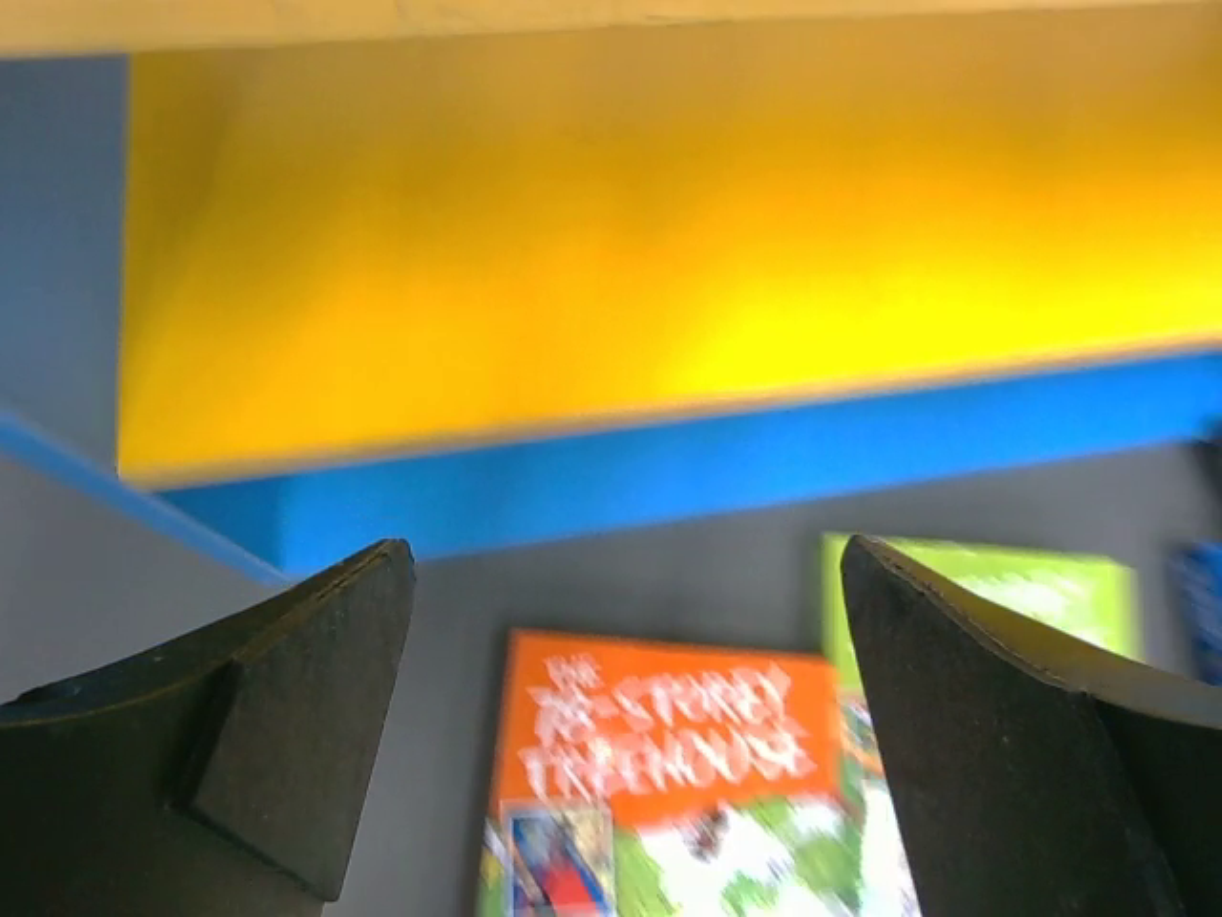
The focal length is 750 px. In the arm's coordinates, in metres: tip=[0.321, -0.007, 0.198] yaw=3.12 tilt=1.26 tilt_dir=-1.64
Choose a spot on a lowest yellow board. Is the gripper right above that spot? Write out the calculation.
Lowest yellow board: at (447, 239)
Spot straight below the gripper: (576, 657)
Error right in the image ≈ -0.047 m
Error up in the image ≈ 0.102 m
Image right, in the arm's axes = (cos(yaw), sin(yaw)) = (cos(3.12), sin(3.12)) = (-1.000, 0.022)
Image up, in the arm's axes = (-sin(yaw), cos(yaw)) = (-0.022, -1.000)
Move = error right × image right + error up × image up = -0.047 × (-1.000, 0.022) + 0.102 × (-0.022, -1.000) = (0.045, -0.103) m
New position = tip + move = (0.321, -0.007) + (0.045, -0.103) = (0.366, -0.110) m
Distance to move = √(0.045² + (-0.103)²) = 0.112 m
Lined up (within 0.02 m)? 0.112 ≥ 0.02, so no
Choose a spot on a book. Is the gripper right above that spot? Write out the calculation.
Book: at (669, 774)
Spot straight below the gripper: (576, 657)
Error right in the image ≈ 0.037 m
Error up in the image ≈ -0.043 m
Image right, in the arm's axes = (cos(yaw), sin(yaw)) = (cos(3.12), sin(3.12)) = (-1.000, 0.022)
Image up, in the arm's axes = (-sin(yaw), cos(yaw)) = (-0.022, -1.000)
Move = error right × image right + error up × image up = 0.037 × (-1.000, 0.022) + (-0.043) × (-0.022, -1.000) = (-0.036, 0.044) m
New position = tip + move = (0.321, -0.007) + (-0.036, 0.044) = (0.285, 0.037) m
Distance to move = √((-0.036)² + 0.044²) = 0.057 m
Lined up (within 0.02 m)? 0.057 ≥ 0.02, so no
